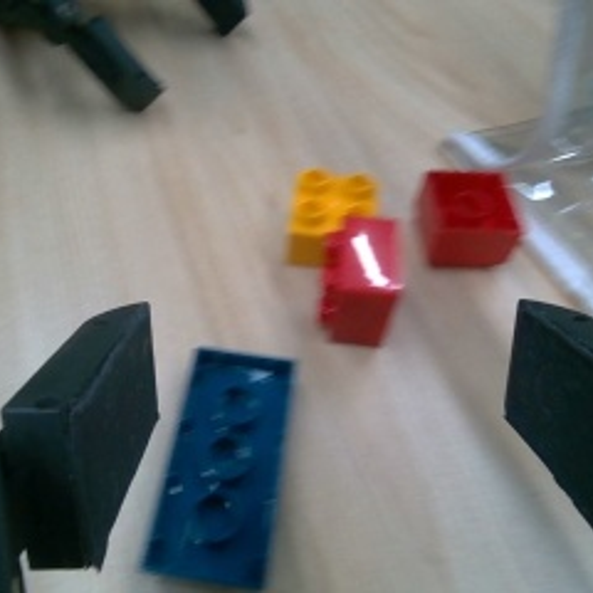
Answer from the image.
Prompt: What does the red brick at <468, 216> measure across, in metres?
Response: I'd estimate 0.035 metres.

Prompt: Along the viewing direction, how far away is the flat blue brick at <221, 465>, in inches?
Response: Its depth is about 5.9 inches.

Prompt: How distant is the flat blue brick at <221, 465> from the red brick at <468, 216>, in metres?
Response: Around 0.122 metres.

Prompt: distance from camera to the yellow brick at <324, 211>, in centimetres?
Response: 19.0 centimetres.

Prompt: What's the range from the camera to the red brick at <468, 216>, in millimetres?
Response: It's roughly 194 millimetres from the lens.

